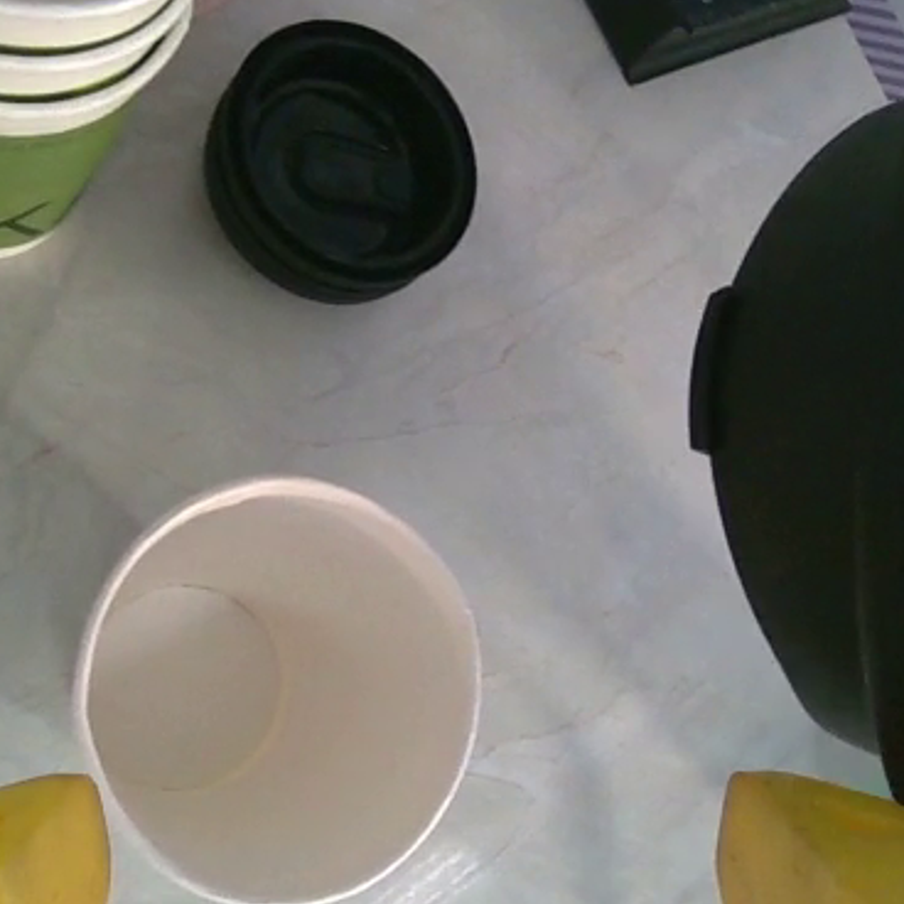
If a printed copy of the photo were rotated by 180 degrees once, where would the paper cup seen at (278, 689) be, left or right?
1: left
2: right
2
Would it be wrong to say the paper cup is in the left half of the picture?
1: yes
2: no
2
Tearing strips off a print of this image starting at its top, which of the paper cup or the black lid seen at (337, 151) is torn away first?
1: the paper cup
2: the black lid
2
